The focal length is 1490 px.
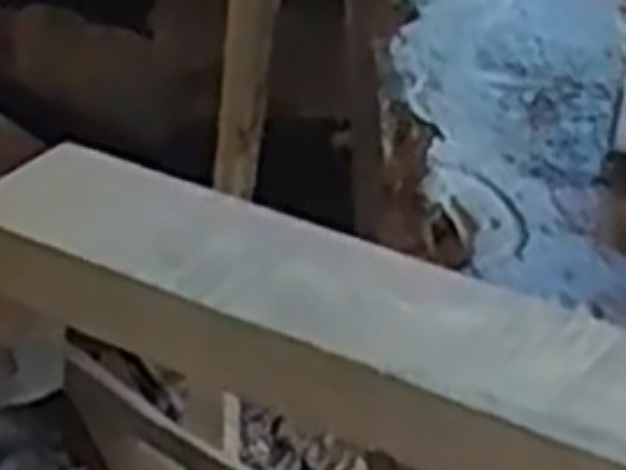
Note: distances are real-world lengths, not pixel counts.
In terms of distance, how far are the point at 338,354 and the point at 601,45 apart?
0.39m

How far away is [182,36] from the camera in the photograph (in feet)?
5.44

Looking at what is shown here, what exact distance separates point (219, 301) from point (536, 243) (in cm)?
17.4

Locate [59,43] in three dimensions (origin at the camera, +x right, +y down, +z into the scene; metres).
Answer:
(-0.278, -0.211, 1.642)

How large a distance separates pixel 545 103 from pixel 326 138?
640mm

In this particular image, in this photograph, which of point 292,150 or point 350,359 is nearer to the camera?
point 350,359

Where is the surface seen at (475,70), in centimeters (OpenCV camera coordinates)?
(9.1, -9.1, 82.3)

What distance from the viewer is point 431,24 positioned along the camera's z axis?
875 millimetres

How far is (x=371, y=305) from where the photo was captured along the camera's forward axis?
55.8 cm

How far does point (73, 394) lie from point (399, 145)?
0.80 metres

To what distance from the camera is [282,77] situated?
4.544 feet

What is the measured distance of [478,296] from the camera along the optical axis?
56.7cm

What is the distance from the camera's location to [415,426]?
0.53 metres

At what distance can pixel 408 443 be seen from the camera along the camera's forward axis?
53.7cm

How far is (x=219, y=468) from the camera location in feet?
4.98

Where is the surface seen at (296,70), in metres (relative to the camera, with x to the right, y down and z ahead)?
(-0.015, -0.152, 1.379)

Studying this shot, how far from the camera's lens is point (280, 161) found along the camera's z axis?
1.43 meters

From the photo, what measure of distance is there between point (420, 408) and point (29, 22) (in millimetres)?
1246

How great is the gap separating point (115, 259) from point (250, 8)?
0.79m
